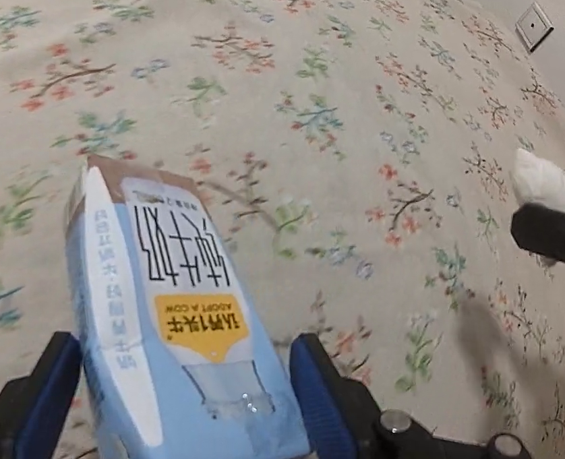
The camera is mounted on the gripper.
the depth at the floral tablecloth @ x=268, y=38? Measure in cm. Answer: It's about 27.2 cm away.
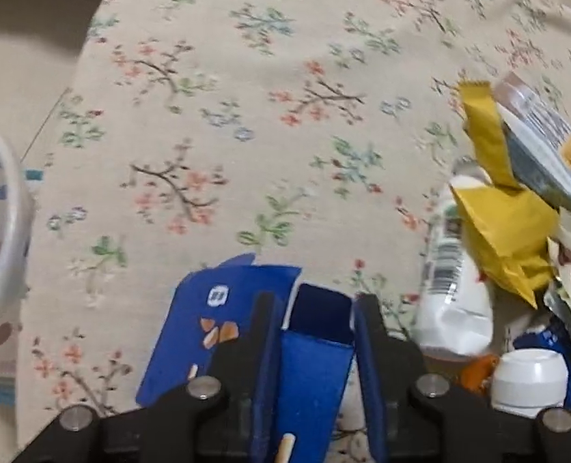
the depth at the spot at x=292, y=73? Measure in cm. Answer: It's about 25.6 cm away.
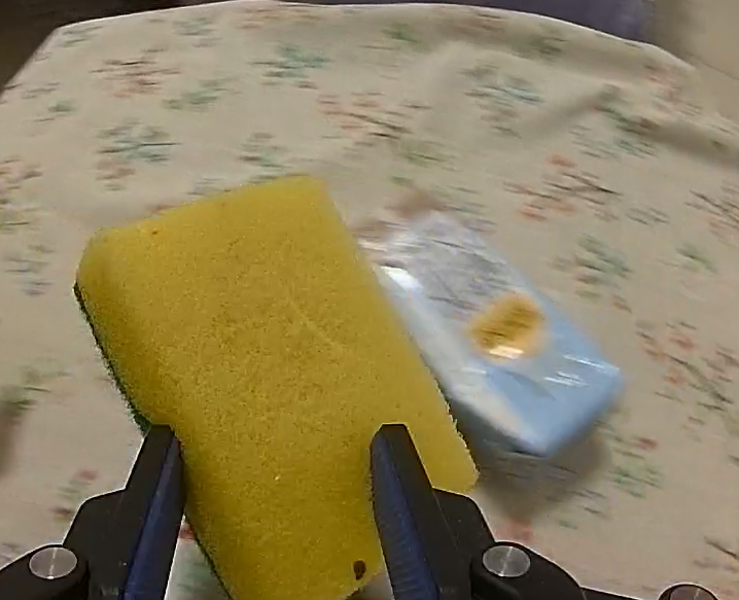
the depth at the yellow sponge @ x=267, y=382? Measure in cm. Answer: It's about 12.0 cm away.
